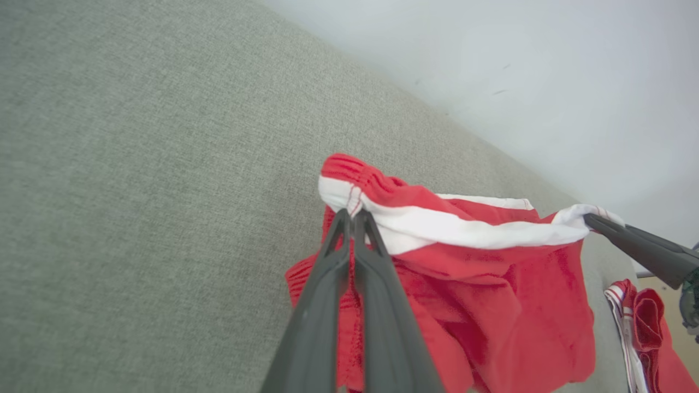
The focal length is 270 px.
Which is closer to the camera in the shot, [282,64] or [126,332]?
[126,332]

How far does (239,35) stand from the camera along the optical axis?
0.194 meters

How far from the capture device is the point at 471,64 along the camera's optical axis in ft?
1.261

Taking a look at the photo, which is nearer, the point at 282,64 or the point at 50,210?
the point at 50,210

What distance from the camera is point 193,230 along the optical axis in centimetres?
12.9

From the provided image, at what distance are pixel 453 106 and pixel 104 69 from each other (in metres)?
0.457

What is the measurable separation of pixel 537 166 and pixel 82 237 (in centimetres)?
68.5

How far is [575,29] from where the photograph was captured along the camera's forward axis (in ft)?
1.039

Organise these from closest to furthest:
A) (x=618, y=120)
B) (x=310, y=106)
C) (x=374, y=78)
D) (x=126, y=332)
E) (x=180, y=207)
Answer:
(x=126, y=332) → (x=180, y=207) → (x=310, y=106) → (x=374, y=78) → (x=618, y=120)

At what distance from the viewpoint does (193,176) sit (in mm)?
138

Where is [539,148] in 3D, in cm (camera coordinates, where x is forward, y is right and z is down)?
(50.8, 37.6, -7.7)

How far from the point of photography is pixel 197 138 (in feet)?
0.480

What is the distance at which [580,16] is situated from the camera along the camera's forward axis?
0.303m

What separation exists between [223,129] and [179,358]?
116 millimetres

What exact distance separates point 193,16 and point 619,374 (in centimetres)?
55.4

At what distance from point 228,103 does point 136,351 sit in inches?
5.26

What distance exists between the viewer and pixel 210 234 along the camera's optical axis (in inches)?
5.16

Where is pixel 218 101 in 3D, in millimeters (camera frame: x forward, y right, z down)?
(161, -79, -53)

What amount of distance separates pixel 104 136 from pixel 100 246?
0.054 meters

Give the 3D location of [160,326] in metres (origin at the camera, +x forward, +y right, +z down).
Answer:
(0.110, -0.079, 0.059)

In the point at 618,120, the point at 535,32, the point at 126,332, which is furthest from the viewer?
the point at 618,120

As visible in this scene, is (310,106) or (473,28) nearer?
(310,106)

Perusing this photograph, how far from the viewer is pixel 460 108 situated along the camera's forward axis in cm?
46.0
